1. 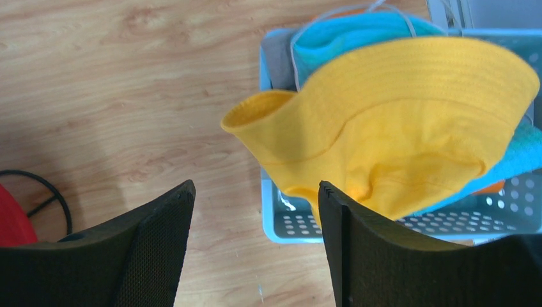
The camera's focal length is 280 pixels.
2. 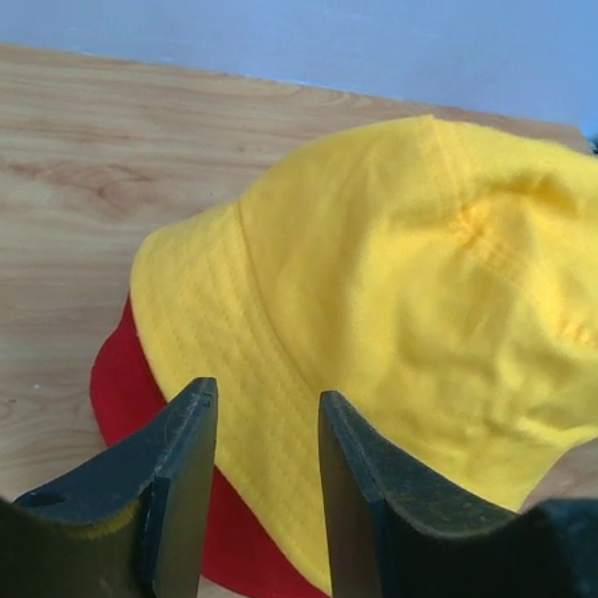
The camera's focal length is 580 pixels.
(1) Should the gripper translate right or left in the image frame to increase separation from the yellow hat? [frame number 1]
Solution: Left
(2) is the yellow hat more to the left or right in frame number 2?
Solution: Right
